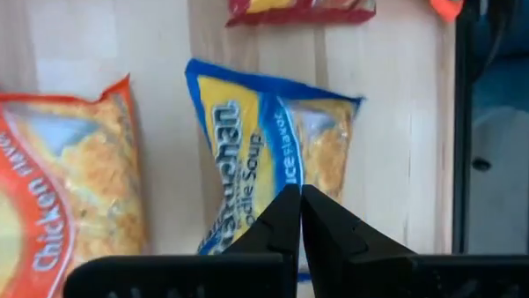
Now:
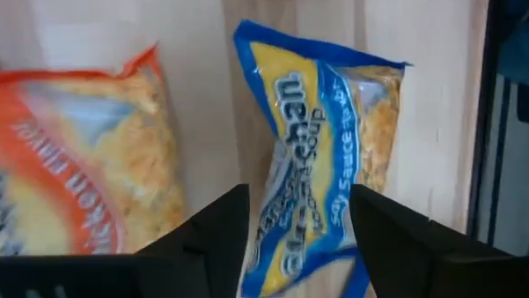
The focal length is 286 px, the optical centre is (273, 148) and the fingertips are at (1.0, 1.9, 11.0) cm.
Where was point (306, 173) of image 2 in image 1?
[245, 192]
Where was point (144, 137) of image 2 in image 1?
[106, 152]
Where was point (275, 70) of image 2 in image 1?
[215, 100]
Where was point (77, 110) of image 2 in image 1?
[49, 126]
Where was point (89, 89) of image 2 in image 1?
[63, 110]
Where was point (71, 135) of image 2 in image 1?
[41, 146]
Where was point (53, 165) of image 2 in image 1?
[20, 168]
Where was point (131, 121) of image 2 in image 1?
[95, 137]
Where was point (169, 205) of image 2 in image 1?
[125, 214]
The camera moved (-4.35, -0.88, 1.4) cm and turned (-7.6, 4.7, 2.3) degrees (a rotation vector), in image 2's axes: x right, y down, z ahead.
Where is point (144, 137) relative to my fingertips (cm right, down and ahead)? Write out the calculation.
In image 1: (106, 152)
Lens distortion: small
With the camera's turn undone = (106, 152) rotated by (7.6, -4.7, -2.3) degrees = (71, 121)
Shift in x = 71 - 144 = -73 px
Pixels from centre = 71 - 273 = -202 px
Depth = (focal length * move right - pixels from centre * move ahead) / shift = (286 * (-4.35) - (-202) * 1.4) / (-73) = (-1244.1 - (-282.8)) / (-73) = -961.3 / (-73) = 13.2 cm
Right of the camera = (x - centre x) * depth / focal length = (144 - 273) * 13.2 / 286 = -6.0 cm
Down from the camera = (y - centre y) * depth / focal length = (137 - 148) * 13.2 / 286 = -0.5 cm
Offset = (right, down, depth) - fingertips = (-6.0, -0.5, 13.2) - (1.0, 1.9, 11.0) = (-7.0, -2.4, 2.2) cm
Would closing now pinch that exact spot? no
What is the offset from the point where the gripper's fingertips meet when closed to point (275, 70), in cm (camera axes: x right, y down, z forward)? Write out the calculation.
In image 1: (215, 100)
Lens distortion: small
With the camera's turn undone = (215, 100) rotated by (7.6, -4.7, -2.3) degrees = (185, 61)
Shift in x = 185 - 275 = -90 px
Pixels from centre = 185 - 273 = -88 px
Depth = (focal length * move right - pixels from centre * move ahead) / shift = (286 * (-4.35) - (-88) * 1.4) / (-90) = (-1244.1 - (-123.2)) / (-90) = -1120.9 / (-90) = 12.5 cm
Right of the camera = (x - centre x) * depth / focal length = (275 - 273) * 12.5 / 286 = 0.1 cm
Down from the camera = (y - centre y) * depth / focal length = (70 - 148) * 12.5 / 286 = -3.4 cm
Offset = (right, down, depth) - fingertips = (0.1, -3.4, 12.5) - (1.0, 1.9, 11.0) = (-0.9, -5.3, 1.5) cm
Would closing now pinch that exact spot? no
